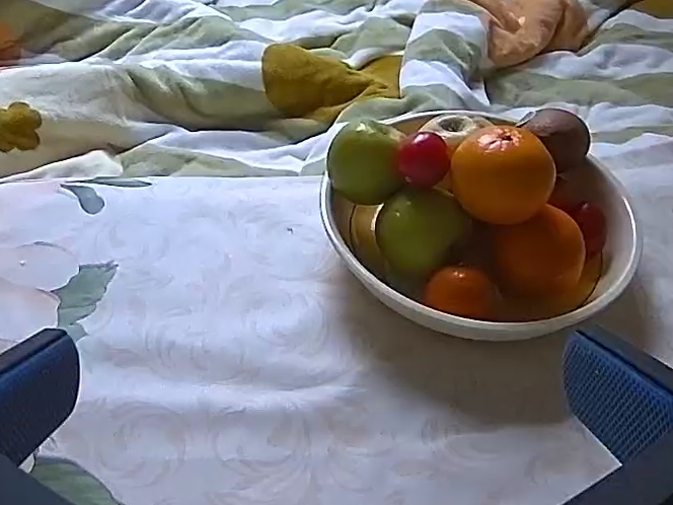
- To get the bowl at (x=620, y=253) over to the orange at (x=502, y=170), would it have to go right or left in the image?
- Left
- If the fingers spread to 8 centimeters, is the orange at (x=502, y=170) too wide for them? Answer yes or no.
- No
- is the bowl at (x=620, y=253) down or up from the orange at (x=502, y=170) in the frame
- Down
